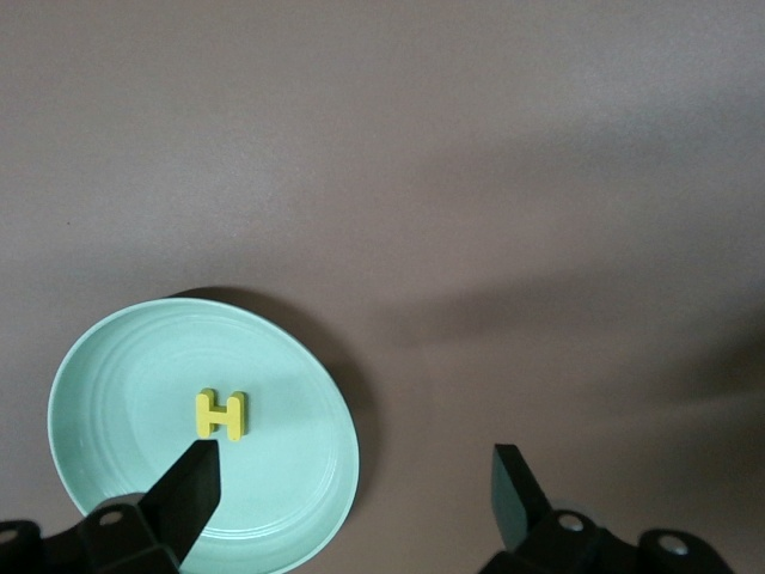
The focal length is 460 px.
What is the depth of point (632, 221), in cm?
26.2
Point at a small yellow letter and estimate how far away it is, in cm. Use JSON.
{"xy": [210, 415], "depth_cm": 29.5}
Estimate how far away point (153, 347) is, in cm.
29.4
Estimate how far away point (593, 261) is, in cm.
26.8
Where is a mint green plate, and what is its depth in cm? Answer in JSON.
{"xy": [128, 382], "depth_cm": 30.3}
